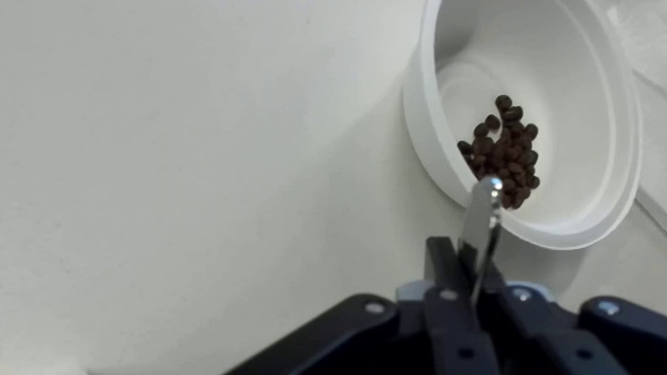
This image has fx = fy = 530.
Relative to the metal spoon at (x=484, y=219), the spot at (x=236, y=318) is further back by 8 centimetres.
The real-world distance between the spot at (x=205, y=62) and the metal spoon at (x=484, y=219) is approximately 14 centimetres.
The estimated depth of the spot at (x=226, y=230) from the camera is 22 centimetres.
The extra depth of the spot at (x=528, y=138) over the spot at (x=205, y=62) is 8 centimetres.
